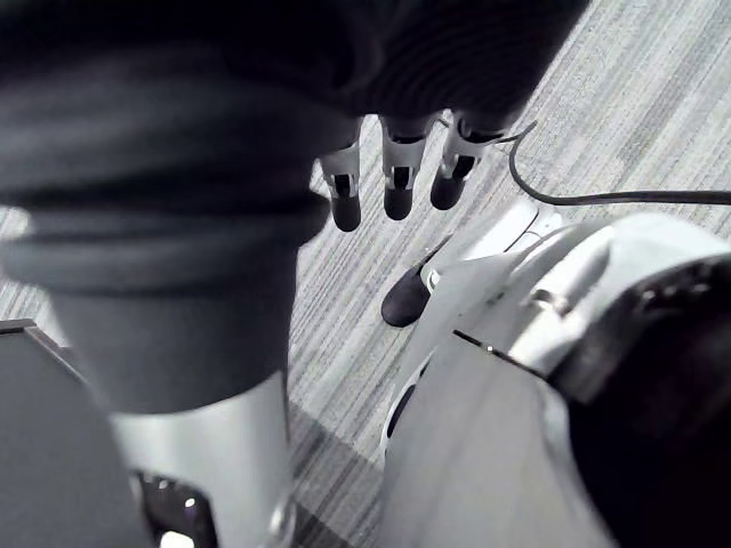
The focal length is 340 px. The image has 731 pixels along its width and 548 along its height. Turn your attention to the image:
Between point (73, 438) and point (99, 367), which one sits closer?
point (99, 367)

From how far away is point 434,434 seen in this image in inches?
4.41

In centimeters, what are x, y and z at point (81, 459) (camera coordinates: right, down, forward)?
(-28.6, 18.0, 35.7)

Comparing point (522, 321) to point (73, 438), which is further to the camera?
point (73, 438)

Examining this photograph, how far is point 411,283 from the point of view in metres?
0.563

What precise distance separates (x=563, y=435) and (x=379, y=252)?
0.558 metres

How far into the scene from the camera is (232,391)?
0.060 metres

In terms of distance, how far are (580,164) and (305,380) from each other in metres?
0.606

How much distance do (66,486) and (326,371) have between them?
0.400m

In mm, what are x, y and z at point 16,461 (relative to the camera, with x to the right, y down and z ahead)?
(-319, 164, 316)

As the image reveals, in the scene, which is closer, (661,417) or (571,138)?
(661,417)

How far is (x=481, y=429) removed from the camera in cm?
9.8

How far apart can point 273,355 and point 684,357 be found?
0.294 ft

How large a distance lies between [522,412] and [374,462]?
2.044 ft

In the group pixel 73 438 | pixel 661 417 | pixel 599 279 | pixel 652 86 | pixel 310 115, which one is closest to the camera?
pixel 310 115

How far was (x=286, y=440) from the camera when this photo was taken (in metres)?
0.071

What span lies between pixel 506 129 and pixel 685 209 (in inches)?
24.15

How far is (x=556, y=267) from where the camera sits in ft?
0.374

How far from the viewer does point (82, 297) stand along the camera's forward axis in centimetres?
4.4

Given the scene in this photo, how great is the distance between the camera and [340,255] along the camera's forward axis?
648 mm

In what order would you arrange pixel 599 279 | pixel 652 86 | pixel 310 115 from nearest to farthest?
1. pixel 310 115
2. pixel 599 279
3. pixel 652 86

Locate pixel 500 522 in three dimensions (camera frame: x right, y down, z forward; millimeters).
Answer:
(33, 54, 80)

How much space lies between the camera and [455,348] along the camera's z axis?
0.109m
